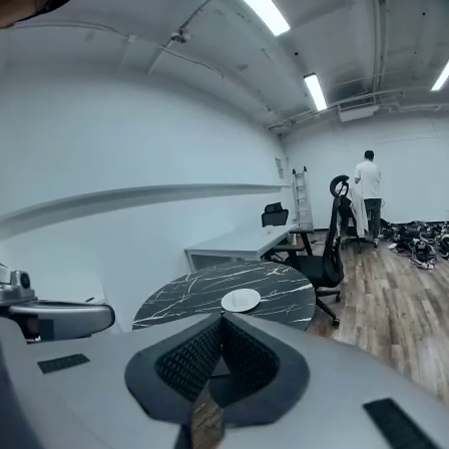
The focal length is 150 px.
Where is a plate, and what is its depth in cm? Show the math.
Pixel: (241, 301)
Opposite edges: (220, 301), (260, 301)
Apparent span = 260 - 220 = 40 px
Real span ~ 15.6 cm
Distance = focal length * real span / apparent span = 150 * 15.6 / 40 = 58.5 cm
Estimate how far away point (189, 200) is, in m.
1.844
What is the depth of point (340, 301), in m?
1.239
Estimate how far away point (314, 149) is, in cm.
355.5
